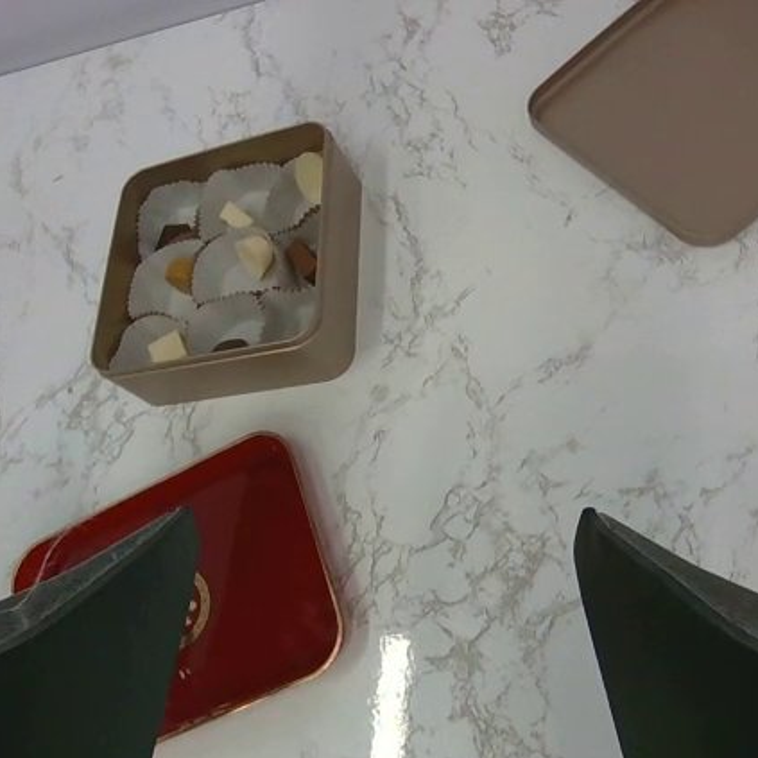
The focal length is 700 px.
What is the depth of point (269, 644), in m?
0.437
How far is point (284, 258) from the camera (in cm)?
51.8
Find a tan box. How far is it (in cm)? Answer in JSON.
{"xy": [316, 357], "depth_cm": 46.6}
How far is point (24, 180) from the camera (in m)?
0.713
